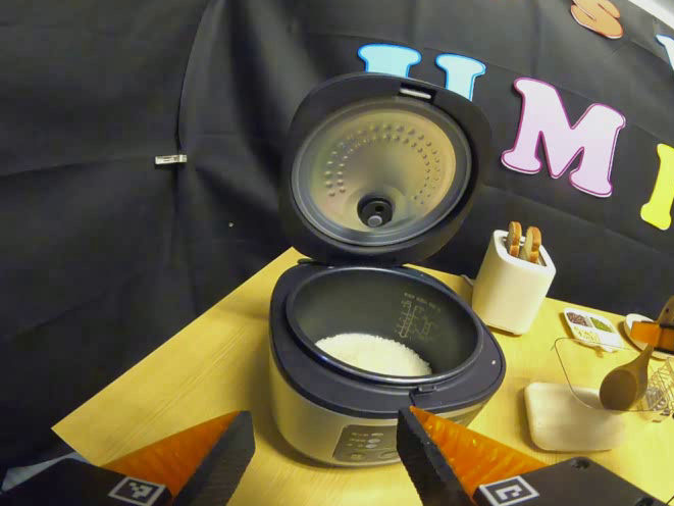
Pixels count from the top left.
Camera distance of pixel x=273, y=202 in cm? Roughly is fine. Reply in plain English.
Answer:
It's 88 cm away.
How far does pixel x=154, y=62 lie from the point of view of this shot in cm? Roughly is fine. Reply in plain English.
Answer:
It's roughly 62 cm from the lens.
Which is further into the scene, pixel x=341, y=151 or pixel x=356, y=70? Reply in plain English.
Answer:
Pixel x=356, y=70 is the farther one.
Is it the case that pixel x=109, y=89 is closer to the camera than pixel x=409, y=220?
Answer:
No
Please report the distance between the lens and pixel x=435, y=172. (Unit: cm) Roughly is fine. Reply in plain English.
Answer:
Looks like 36 cm.
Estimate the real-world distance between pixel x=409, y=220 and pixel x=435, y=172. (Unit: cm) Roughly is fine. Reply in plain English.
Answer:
About 8 cm apart.
